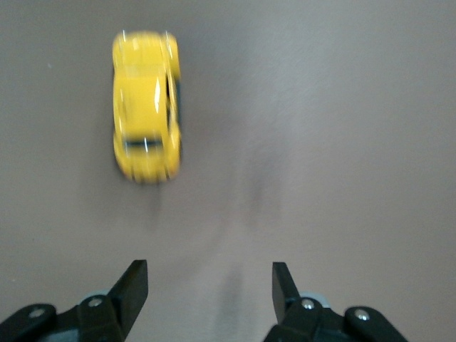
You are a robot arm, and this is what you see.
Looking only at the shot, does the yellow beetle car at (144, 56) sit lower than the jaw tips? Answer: No.
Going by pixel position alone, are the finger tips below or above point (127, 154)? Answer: The finger tips appear below point (127, 154) in the photo.
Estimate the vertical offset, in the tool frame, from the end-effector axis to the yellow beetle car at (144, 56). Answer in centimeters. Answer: Move the gripper 13.4 centimeters up.
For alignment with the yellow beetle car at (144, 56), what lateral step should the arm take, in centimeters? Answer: Maybe 4.6 centimeters to the left.
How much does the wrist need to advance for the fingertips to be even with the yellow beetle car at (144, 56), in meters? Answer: Approximately 0.036 meters.
